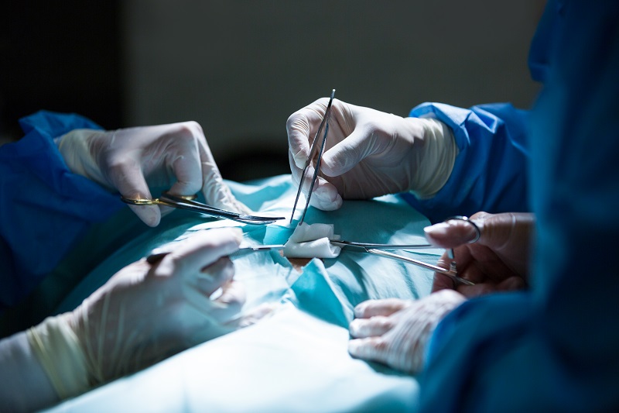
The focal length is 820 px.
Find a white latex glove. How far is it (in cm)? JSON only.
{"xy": [143, 314], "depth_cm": 72.8}
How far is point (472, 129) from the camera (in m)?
1.022
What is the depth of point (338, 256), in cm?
87.1
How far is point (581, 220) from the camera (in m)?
0.568
